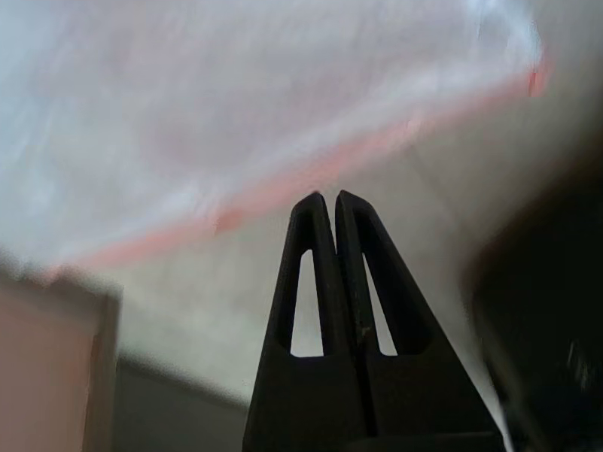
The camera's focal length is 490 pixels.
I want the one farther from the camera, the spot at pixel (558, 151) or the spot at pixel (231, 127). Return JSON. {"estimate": "spot at pixel (558, 151)"}
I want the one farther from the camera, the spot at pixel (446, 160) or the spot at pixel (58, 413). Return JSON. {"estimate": "spot at pixel (446, 160)"}
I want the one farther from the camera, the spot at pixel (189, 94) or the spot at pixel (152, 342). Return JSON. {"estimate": "spot at pixel (152, 342)"}
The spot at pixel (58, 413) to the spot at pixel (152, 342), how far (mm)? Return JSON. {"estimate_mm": 197}
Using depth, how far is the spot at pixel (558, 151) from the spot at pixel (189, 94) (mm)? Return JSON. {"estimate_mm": 327}
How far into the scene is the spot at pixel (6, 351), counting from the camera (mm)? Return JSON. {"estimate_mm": 359}
